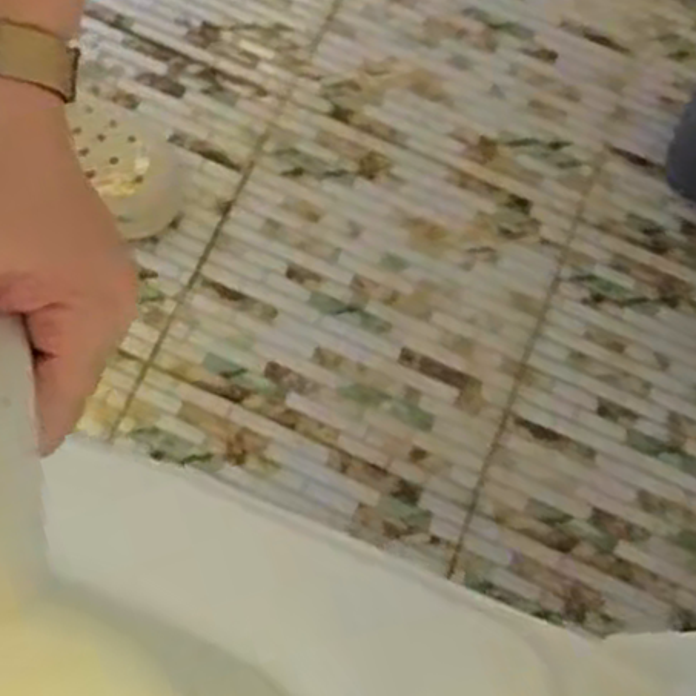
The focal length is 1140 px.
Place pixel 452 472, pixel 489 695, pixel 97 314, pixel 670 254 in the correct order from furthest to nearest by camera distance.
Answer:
pixel 670 254 → pixel 452 472 → pixel 489 695 → pixel 97 314

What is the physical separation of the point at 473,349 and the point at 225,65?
37.4cm

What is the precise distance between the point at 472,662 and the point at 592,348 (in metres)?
0.543

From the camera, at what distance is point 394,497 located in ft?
3.233

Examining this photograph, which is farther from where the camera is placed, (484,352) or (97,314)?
(484,352)

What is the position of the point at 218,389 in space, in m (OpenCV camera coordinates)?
(-0.112, 0.035, 0.992)

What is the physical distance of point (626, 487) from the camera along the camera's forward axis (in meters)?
1.015

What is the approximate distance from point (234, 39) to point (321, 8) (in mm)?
96

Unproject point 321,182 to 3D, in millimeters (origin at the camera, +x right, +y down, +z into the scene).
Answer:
(-25, -159, 1085)

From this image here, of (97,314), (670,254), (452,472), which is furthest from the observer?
(670,254)

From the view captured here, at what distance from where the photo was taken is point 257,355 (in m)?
1.010

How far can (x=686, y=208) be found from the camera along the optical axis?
1.132 meters

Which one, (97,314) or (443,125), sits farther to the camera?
(443,125)

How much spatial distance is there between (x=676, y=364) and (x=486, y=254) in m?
0.194

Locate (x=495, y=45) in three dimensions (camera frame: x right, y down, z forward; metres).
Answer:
(0.151, -0.308, 1.155)

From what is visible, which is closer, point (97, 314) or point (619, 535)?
point (97, 314)

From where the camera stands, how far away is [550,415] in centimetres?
103.4

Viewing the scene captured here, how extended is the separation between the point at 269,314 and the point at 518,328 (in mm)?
224

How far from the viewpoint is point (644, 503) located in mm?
1016

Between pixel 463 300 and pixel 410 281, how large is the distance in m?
0.050

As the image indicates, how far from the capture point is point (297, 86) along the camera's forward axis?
3.660 feet

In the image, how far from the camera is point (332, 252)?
41.76 inches

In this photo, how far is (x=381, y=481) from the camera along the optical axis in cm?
99.0
